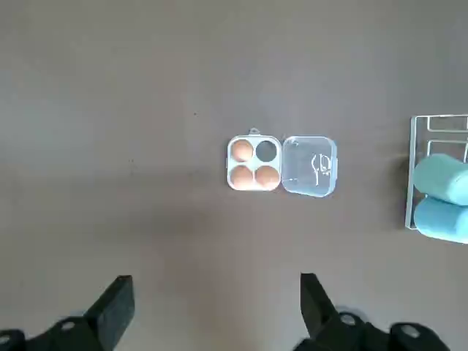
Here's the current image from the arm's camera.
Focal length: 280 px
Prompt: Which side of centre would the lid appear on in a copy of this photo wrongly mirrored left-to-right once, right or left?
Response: left

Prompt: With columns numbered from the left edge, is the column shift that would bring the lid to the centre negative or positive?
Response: negative

